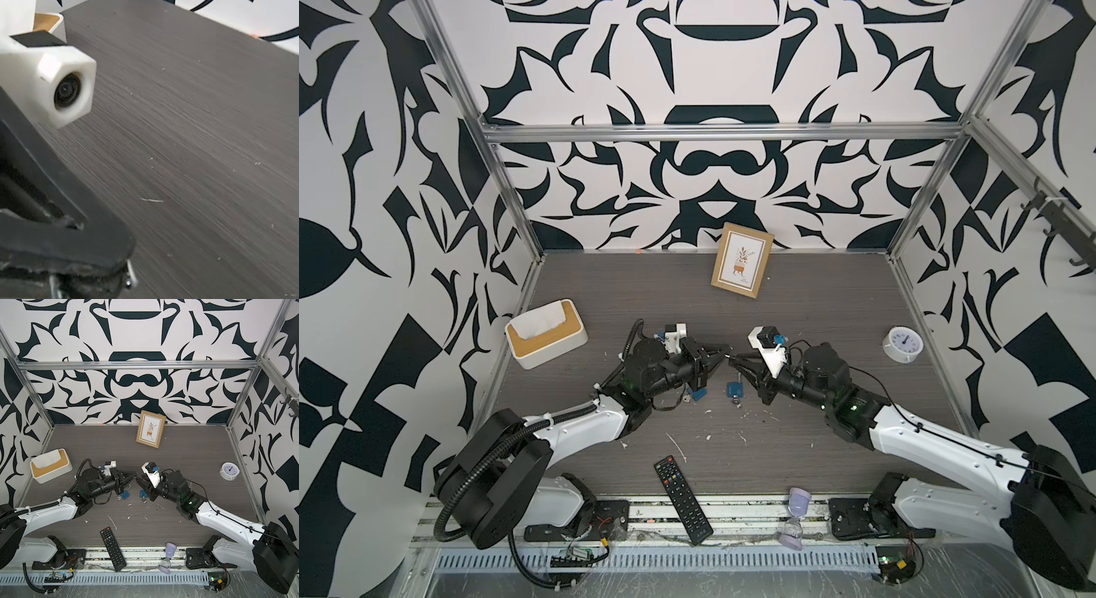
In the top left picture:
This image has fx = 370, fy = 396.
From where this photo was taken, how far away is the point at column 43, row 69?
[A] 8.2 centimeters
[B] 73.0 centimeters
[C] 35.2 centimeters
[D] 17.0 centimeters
D

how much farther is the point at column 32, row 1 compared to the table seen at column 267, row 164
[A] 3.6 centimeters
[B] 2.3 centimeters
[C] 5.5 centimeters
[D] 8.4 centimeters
D

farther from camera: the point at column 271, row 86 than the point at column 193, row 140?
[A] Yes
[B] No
A

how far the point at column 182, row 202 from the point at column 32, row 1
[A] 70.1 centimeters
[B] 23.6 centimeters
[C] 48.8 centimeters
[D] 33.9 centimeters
D

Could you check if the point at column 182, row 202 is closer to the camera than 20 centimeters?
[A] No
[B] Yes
A

